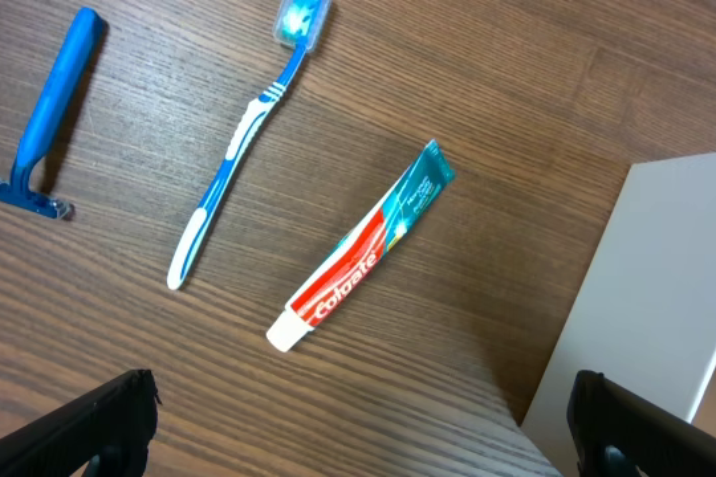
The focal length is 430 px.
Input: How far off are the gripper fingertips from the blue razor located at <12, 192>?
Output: 0.229 m.
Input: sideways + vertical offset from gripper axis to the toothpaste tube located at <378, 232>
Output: 0.007 m right and 0.028 m down.
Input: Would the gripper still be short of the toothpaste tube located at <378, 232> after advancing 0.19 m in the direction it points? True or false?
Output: False.
